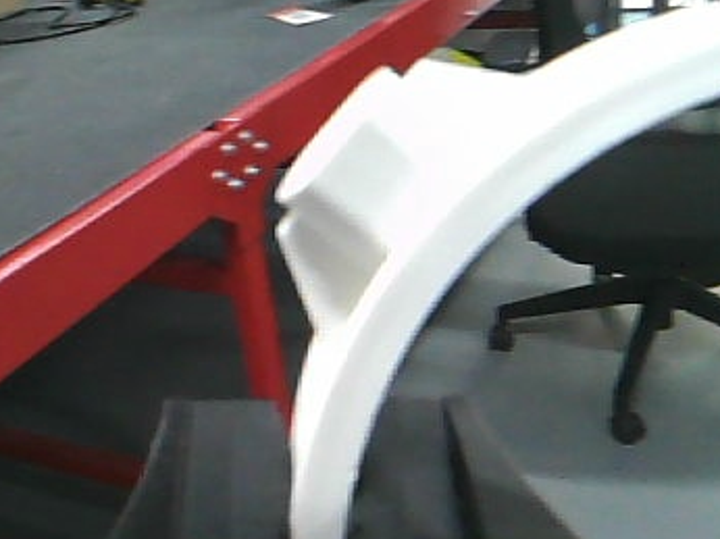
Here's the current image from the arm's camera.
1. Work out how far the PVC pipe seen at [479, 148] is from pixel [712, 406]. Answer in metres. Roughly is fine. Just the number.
1.8
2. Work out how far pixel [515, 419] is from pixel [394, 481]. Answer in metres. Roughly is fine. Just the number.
1.8
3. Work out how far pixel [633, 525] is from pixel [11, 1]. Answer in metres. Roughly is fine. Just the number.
1.5
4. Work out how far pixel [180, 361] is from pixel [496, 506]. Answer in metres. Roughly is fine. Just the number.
2.1
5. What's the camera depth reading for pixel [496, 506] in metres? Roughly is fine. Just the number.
0.1
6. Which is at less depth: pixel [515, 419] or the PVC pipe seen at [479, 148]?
PVC pipe seen at [479, 148]
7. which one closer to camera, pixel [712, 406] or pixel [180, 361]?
pixel [712, 406]
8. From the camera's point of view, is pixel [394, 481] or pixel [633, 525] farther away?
pixel [633, 525]
